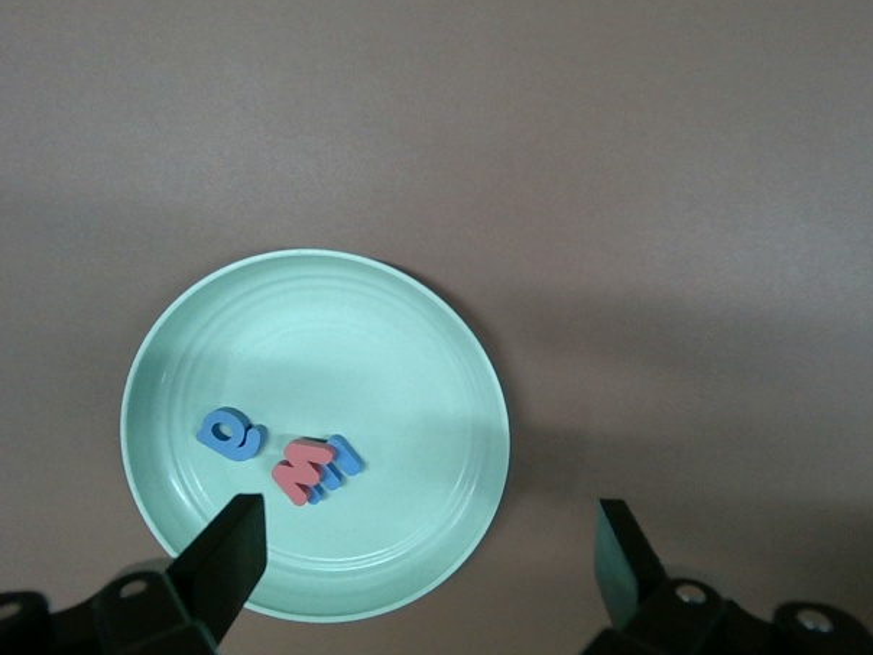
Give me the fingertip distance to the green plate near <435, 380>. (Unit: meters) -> About 0.141 m straight-line.
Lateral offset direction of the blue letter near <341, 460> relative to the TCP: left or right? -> The blue letter near <341, 460>? left.
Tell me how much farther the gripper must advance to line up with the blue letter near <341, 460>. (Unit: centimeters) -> Looks like 13.7 cm.
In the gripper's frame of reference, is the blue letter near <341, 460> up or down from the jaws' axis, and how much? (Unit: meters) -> It's 0.029 m down.
